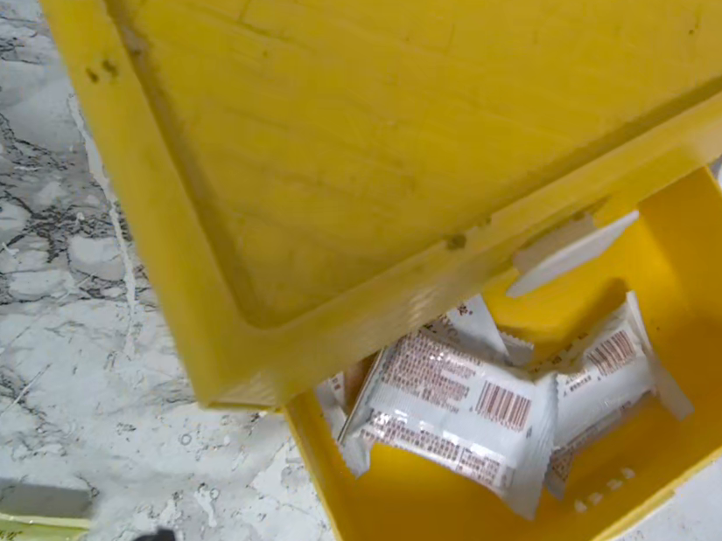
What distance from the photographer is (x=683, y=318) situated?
10.17 inches

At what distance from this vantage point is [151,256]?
12.6 centimetres

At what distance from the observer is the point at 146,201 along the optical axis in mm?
128

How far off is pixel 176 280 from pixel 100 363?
0.800 ft

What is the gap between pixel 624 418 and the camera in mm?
237

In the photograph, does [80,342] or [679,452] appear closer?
[679,452]

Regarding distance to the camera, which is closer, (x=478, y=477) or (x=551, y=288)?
(x=478, y=477)

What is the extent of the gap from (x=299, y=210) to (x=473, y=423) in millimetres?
130

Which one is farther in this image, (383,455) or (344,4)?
(383,455)

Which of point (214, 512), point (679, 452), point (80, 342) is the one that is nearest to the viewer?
point (679, 452)

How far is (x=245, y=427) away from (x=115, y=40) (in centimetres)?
23.4

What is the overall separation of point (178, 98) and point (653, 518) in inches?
12.48

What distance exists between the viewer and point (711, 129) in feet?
0.44

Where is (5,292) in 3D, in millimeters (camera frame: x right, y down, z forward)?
(-188, 9, 353)

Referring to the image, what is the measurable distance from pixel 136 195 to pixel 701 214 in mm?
212

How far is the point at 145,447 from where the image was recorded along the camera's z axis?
333 millimetres

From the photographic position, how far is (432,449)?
22.4 centimetres

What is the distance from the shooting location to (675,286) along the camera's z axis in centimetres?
26.1

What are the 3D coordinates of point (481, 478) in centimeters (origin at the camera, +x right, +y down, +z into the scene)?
(4.8, 7.4, 22.5)

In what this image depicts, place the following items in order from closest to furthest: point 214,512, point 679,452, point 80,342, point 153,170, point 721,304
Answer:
point 153,170 < point 679,452 < point 721,304 < point 214,512 < point 80,342

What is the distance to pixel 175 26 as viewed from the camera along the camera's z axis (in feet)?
0.46

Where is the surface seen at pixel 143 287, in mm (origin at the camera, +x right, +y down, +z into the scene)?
(-117, 8, 351)
